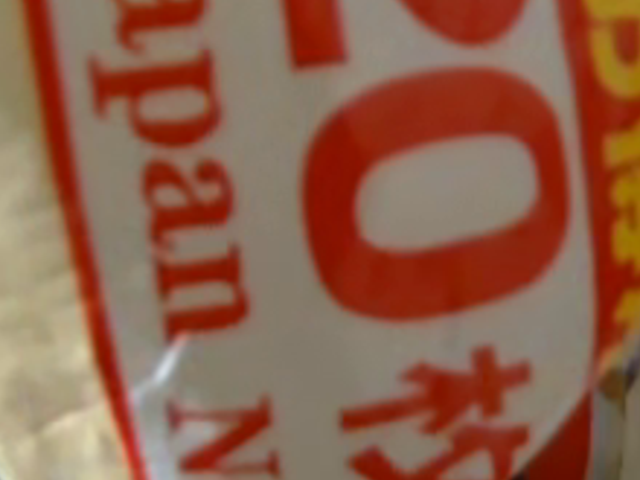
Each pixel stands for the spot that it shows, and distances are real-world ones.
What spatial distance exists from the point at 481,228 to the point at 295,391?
0.61 inches

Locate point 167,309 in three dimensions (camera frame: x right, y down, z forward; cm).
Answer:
(-0.9, 0.4, 5.7)

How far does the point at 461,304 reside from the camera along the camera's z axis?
0.198ft

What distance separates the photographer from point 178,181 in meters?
0.055

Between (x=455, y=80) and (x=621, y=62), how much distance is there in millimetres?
13

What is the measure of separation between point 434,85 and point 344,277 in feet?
0.043

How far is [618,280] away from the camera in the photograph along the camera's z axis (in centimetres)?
6.4

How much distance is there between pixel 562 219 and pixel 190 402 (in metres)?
0.027

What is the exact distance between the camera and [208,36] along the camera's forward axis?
5.4 centimetres

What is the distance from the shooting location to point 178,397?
59 millimetres

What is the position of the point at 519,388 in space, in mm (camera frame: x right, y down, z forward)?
(13, 10, 63)

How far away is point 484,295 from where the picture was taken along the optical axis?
6.1 cm

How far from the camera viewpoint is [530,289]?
0.062 meters

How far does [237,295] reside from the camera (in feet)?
0.187

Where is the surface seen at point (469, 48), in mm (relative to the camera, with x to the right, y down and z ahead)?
(9, -12, 58)

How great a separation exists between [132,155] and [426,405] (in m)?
0.024

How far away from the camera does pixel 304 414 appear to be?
0.195ft
